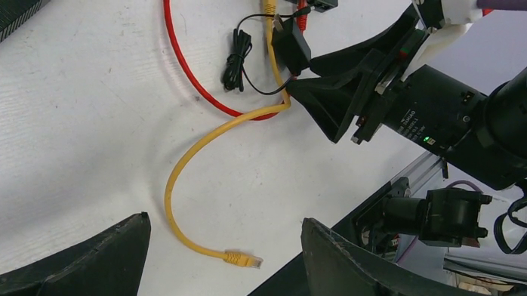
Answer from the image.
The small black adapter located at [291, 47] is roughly 3.5 cm across.
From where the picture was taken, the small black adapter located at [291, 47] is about 36.1 cm away.
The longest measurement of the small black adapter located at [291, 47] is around 6.2 cm.
